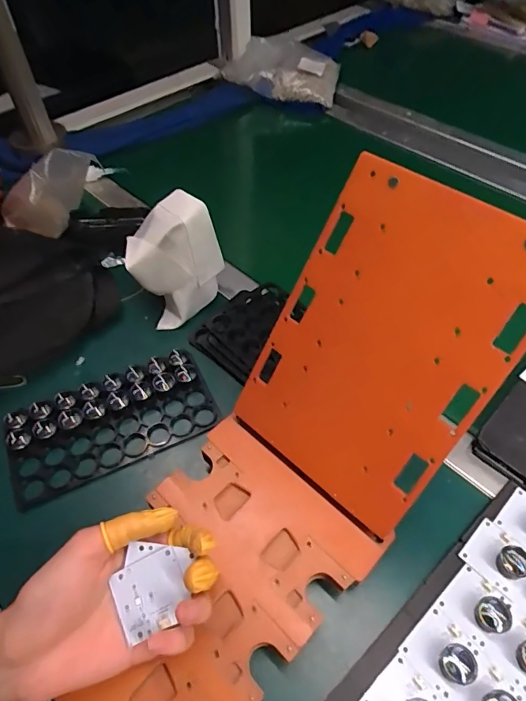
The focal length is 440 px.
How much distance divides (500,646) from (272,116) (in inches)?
34.81

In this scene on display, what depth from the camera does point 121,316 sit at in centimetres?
51.5

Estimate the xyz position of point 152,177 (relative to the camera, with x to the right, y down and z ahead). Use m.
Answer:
(-0.227, -0.357, 0.915)

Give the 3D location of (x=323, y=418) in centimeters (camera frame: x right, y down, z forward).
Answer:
(4.8, 5.4, 35.3)

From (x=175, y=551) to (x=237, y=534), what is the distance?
0.065 meters

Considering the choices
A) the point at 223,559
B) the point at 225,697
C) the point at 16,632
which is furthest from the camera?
the point at 223,559

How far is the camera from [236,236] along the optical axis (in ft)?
3.786

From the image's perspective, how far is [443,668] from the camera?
1.027 feet

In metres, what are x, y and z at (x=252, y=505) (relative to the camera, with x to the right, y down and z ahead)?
(-0.009, 0.125, 0.359)

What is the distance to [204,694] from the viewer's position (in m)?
0.289

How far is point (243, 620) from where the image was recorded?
0.313 meters

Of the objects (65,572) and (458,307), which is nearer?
(65,572)

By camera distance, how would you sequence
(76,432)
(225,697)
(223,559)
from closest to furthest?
(225,697)
(223,559)
(76,432)

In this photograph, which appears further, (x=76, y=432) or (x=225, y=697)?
(x=76, y=432)

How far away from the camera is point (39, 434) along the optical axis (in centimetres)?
41.8

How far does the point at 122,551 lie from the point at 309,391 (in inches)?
6.89

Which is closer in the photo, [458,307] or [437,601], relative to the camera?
[458,307]

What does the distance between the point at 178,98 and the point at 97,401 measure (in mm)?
731

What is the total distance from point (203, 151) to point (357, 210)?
0.685 m

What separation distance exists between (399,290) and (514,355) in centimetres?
8.4

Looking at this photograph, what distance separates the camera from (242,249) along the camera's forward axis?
3.893ft

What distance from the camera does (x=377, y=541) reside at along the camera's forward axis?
0.341 metres

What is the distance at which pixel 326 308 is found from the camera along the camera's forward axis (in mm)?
340
